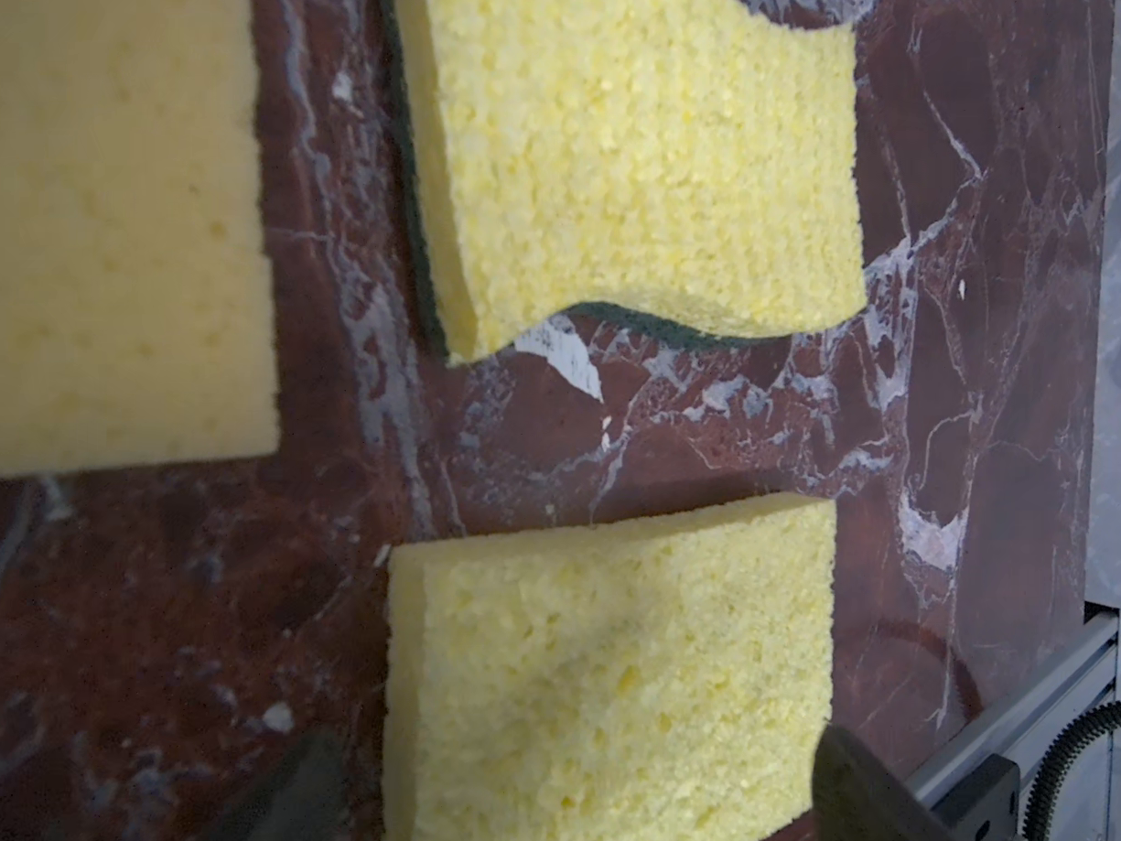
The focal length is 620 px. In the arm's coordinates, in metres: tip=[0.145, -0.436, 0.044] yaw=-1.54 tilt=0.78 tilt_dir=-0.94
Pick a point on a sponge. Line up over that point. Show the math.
Sponge: pixel (600, 723)
Spot straight below the gripper: (517, 719)
Gap right in the picture ≈ 0.020 m
Gap up in the picture ≈ -0.008 m
Picture right, in the arm's axes = (cos(yaw), sin(yaw)) = (cos(-1.54), sin(-1.54)) = (0.031, -1.000)
Picture up, in the arm's axes = (-sin(yaw), cos(yaw)) = (1.000, 0.031)
Move = gap right × picture right + gap up × picture up = 0.020 × (0.031, -1.000) + (-0.008) × (1.000, 0.031) = (-0.007, -0.020) m
Goal = tip + move = (0.145, -0.436) + (-0.007, -0.020) = (0.138, -0.456) m
Length of the move = √((-0.007)² + (-0.020)²) = 0.021 m
Lined up before the move (within 0.02 m)? 0.021 ≥ 0.02, so no
